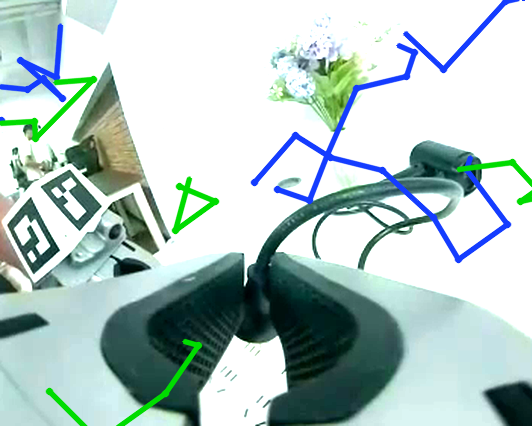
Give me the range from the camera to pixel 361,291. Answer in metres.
0.080
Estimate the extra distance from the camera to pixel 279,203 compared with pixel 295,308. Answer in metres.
0.400
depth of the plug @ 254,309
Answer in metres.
0.124
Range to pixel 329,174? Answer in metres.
0.558
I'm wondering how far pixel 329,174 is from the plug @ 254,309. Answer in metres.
0.486
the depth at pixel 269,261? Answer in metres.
0.114
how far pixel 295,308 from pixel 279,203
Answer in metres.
0.405
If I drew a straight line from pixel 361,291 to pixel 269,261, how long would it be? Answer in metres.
0.047
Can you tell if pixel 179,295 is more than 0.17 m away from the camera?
no
